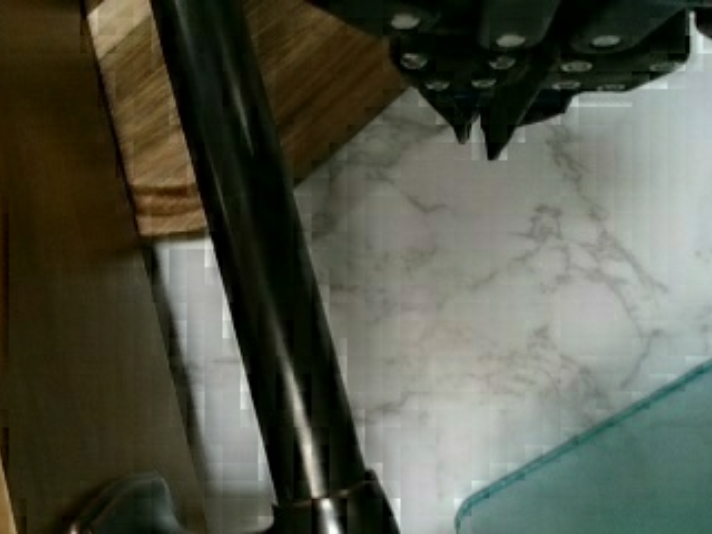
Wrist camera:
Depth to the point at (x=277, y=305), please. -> 15.6cm
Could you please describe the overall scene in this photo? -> The photo looks down on a pale, marble-patterned surface with grey veining. A dark, shiny tube runs through the left part of the view, with a brown wooden item behind it and a translucent item in the lower right corner. Black gripper fingers with metal fasteners reach in from the top.
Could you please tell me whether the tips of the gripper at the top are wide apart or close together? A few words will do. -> Close together
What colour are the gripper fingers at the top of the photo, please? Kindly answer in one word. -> Black
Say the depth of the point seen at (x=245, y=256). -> 15.7cm
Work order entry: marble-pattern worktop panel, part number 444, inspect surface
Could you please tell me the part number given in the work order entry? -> Part number 444
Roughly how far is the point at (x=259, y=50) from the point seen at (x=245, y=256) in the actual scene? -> 10.0cm
